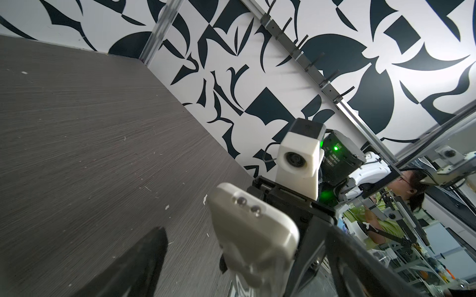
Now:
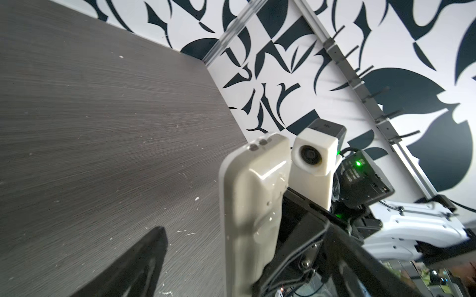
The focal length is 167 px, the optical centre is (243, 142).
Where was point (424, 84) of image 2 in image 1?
[350, 44]
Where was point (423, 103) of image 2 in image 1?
[353, 62]
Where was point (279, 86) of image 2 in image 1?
[228, 71]
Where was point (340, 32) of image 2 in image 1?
[273, 6]
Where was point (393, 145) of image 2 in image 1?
[337, 104]
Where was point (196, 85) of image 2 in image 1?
[138, 87]
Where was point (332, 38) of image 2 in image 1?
[267, 13]
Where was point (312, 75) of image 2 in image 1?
[257, 54]
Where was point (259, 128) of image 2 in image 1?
[219, 117]
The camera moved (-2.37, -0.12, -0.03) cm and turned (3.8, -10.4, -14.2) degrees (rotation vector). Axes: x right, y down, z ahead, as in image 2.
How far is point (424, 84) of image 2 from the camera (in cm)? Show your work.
Same point in image 1: (350, 44)
Lens distortion: small, but non-square pixels can throw off triangulation
Depth by eye ≈ 51.3 cm
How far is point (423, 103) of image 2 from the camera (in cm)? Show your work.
Same point in image 1: (353, 62)
Lens distortion: small, but non-square pixels can throw off triangulation
Depth by eye ≈ 51.8 cm
